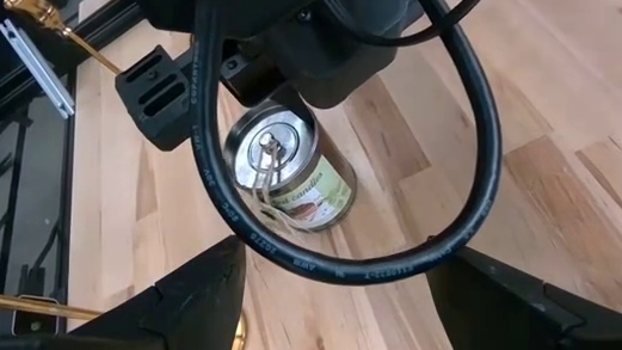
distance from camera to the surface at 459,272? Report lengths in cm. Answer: Roughly 8.7 centimetres.
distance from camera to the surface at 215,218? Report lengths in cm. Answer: Roughly 37.9 centimetres.
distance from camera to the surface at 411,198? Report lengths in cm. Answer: Roughly 30.6 centimetres.
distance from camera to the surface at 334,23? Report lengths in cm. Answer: Roughly 14.0 centimetres.
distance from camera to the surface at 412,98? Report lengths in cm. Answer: Roughly 34.4 centimetres.
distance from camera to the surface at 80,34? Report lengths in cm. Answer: Roughly 63.0 centimetres.
